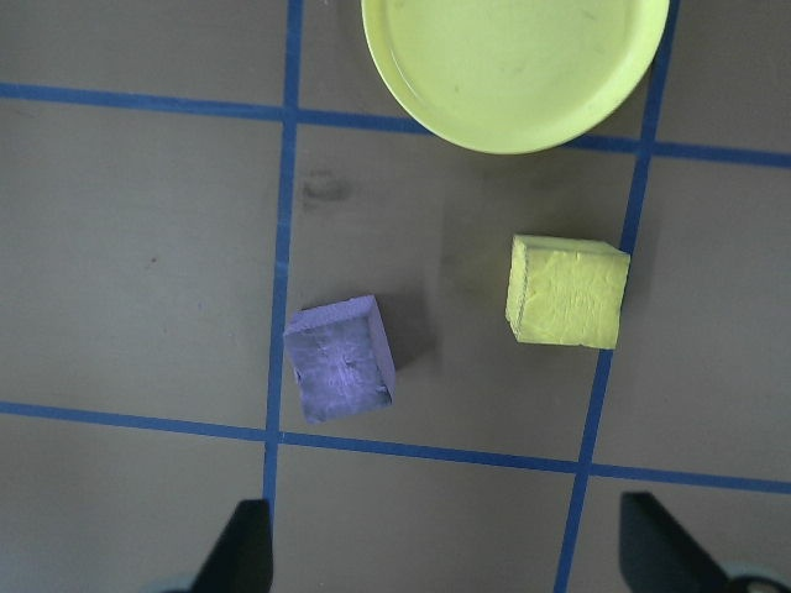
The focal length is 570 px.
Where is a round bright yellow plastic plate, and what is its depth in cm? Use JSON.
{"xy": [503, 77], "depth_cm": 37.0}
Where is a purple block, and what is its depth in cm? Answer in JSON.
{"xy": [336, 342], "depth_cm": 35.8}
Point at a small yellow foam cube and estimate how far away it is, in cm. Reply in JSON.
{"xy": [566, 283], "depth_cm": 34.1}
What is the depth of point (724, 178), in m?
0.380
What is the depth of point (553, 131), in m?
0.365
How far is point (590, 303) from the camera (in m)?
0.343
